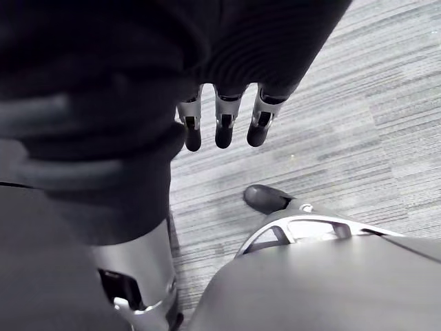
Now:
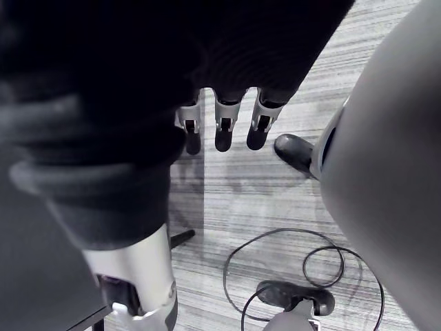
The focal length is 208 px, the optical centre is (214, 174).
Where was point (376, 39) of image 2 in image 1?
[305, 90]
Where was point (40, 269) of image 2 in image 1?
out of view
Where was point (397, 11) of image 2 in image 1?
[316, 65]
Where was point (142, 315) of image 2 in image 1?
on the gripper
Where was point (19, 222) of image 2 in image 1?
out of view
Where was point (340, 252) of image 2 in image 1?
hidden
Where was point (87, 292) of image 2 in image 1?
out of view
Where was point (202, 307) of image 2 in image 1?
out of view
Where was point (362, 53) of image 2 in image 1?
[297, 103]
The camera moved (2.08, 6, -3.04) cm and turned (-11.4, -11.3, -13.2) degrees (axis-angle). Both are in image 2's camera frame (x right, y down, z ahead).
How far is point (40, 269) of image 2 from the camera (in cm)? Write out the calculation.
Same point in image 1: out of view, so can't triangulate
Depth ≈ 26.5 cm
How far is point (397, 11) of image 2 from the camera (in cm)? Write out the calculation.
Same point in image 1: (316, 65)
Lens distortion: too large to triangulate
Depth ≈ 43.1 cm
